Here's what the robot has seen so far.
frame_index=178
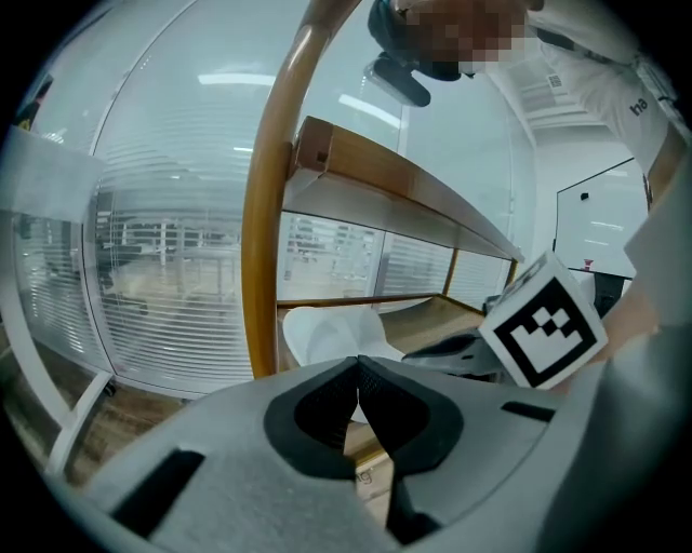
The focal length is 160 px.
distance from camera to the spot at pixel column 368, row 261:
54.6 cm
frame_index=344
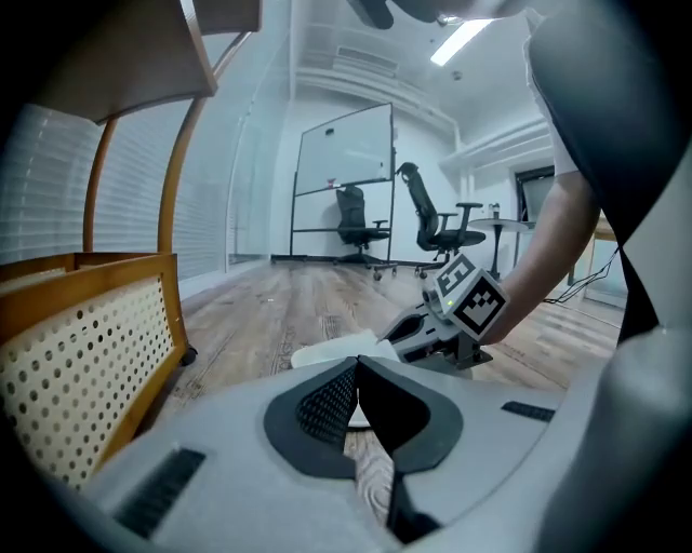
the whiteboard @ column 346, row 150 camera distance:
143.3 cm
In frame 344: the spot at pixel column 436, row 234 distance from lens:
145.3 cm
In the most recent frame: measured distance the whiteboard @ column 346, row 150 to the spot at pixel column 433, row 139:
220.7 cm
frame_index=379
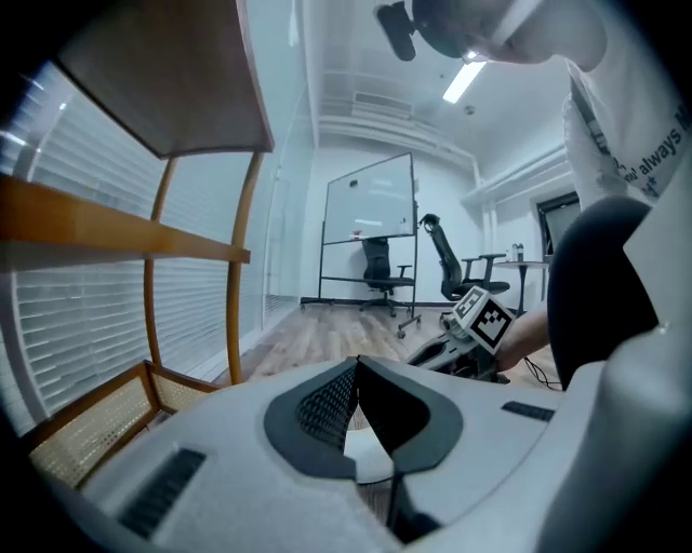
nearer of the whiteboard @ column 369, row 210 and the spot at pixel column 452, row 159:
the whiteboard @ column 369, row 210
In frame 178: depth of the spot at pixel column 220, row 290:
40.8 cm
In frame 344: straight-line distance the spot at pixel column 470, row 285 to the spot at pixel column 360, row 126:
194.7 cm
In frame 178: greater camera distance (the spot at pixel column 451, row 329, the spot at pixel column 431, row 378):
the spot at pixel column 451, row 329
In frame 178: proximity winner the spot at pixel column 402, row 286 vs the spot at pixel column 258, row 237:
the spot at pixel column 258, row 237
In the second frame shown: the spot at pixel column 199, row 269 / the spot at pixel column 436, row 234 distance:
179.5 cm
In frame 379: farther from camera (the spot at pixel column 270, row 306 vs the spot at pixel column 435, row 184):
the spot at pixel column 435, row 184
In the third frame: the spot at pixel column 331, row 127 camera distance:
206.1 cm
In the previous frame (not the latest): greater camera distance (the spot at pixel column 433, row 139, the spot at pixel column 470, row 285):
the spot at pixel column 433, row 139
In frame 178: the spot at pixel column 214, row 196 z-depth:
33.9 cm
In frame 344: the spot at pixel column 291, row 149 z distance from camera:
186.4 cm
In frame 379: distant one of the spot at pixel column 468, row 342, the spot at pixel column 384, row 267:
the spot at pixel column 384, row 267
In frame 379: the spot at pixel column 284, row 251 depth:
138.7 cm
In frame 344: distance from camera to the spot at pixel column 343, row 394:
8.4 cm
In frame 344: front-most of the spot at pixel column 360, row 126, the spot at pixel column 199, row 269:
the spot at pixel column 199, row 269
